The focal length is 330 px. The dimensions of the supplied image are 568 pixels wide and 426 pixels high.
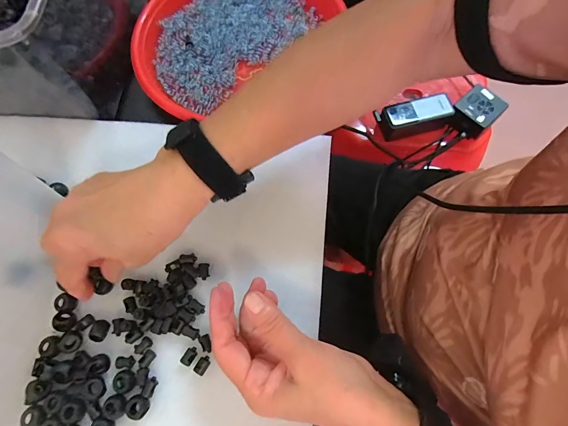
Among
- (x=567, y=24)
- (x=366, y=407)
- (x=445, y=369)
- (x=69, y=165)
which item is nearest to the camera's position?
(x=567, y=24)

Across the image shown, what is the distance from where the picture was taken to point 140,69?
0.365m

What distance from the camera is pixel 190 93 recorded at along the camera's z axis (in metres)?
0.370

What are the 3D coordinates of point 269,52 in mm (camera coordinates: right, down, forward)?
(-17, -185, 385)

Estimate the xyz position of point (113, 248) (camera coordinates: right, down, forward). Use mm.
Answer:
(-114, 24, 224)

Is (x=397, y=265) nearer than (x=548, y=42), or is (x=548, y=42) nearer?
(x=548, y=42)

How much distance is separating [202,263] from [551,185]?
272 millimetres

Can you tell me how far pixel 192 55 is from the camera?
38.4 cm

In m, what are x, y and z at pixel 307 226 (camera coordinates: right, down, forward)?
(0.022, 0.013, 0.319)

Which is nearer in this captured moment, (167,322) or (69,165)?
(167,322)

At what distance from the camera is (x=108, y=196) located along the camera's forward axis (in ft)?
0.725

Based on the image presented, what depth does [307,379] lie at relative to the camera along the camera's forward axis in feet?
0.705

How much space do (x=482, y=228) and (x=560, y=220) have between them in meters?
0.085

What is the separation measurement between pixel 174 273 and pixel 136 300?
0.130 ft

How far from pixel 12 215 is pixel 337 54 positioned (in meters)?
0.298

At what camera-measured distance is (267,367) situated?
235 mm

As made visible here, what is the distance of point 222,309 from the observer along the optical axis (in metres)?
0.253

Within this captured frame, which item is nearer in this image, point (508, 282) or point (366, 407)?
point (366, 407)

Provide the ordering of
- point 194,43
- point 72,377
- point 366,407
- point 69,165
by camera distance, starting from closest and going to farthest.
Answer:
point 366,407 < point 72,377 < point 69,165 < point 194,43

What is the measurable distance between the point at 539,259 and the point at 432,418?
0.438 ft

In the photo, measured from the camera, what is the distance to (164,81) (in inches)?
14.93

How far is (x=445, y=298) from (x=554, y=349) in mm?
104

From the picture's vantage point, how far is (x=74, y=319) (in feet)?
0.952
